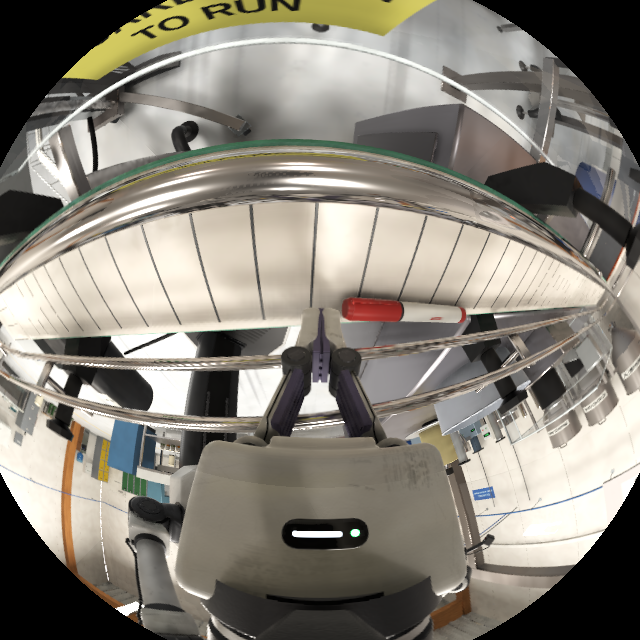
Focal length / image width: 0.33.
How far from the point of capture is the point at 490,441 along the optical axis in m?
2.638

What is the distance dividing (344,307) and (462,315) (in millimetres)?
128

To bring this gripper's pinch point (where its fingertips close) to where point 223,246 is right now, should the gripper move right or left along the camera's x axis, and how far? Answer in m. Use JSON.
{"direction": "left", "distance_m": 0.061}

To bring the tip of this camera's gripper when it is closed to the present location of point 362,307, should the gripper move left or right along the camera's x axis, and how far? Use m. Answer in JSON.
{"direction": "right", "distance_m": 0.031}

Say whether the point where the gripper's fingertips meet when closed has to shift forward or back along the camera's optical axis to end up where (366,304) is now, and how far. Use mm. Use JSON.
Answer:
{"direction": "forward", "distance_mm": 21}

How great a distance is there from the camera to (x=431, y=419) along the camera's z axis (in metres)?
0.673

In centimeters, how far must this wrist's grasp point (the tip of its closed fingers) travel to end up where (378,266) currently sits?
6.6

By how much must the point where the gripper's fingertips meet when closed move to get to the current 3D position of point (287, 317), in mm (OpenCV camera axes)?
(-27, -11, 36)

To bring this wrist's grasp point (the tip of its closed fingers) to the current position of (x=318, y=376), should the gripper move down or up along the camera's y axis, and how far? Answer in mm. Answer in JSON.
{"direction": "down", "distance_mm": 21}

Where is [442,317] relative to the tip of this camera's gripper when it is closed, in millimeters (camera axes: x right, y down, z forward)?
(115, -12, 42)

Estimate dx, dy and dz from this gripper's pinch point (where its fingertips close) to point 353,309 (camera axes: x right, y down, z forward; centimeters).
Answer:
(2.4, -1.7, 1.8)

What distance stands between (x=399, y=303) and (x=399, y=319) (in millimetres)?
13

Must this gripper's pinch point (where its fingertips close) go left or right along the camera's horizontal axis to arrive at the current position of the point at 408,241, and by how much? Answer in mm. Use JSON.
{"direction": "right", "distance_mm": 63}

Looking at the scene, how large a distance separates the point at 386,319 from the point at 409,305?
25mm

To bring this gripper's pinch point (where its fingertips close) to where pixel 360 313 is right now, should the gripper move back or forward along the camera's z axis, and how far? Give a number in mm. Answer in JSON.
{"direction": "forward", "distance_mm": 20}

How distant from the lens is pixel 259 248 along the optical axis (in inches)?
4.94

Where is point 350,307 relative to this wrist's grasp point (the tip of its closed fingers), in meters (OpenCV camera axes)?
(0.022, -0.019, 0.018)

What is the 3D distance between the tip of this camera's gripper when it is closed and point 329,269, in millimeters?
46

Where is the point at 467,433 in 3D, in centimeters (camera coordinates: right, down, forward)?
(285.6, 219.7, 303.1)

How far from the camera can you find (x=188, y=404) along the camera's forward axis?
0.658 metres
